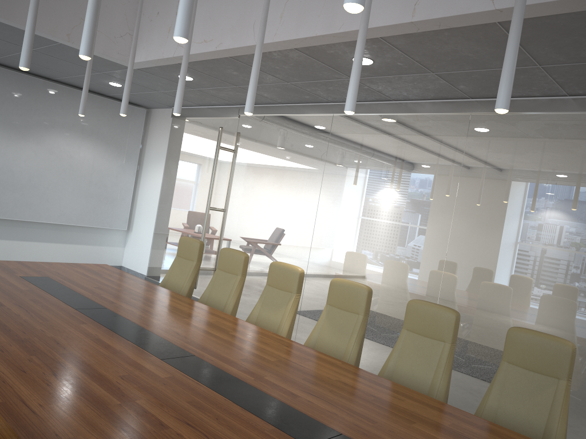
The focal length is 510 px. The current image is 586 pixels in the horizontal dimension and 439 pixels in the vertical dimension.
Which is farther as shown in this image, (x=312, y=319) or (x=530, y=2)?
(x=312, y=319)

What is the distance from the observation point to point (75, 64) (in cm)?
738

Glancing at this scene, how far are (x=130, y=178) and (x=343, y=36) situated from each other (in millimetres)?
6930

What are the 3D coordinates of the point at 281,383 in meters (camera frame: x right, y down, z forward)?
(-0.07, 0.99, 3.07)

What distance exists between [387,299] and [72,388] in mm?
4343

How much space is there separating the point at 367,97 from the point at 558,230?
2.75 meters

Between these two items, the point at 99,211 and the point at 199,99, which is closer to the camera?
the point at 199,99

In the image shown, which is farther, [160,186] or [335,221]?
[160,186]

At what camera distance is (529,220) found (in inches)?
204

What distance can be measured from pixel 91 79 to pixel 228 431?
750cm

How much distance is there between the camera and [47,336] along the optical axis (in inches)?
126

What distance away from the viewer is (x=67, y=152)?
9.23m

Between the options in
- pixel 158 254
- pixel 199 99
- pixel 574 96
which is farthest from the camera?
pixel 158 254

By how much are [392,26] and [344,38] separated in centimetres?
57

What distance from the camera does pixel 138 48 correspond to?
21.5 feet

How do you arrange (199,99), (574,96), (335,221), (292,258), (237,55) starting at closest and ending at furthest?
(574,96), (237,55), (335,221), (292,258), (199,99)

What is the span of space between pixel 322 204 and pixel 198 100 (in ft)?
10.1

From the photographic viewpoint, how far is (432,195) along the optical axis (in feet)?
19.5

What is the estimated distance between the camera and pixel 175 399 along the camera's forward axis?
256 centimetres

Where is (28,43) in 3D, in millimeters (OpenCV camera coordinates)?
(-1918, -1282, 3685)

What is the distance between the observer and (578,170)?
4.93 meters

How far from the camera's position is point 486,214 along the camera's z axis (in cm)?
549

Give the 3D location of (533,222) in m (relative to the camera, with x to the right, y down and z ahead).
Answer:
(2.45, 0.03, 5.16)
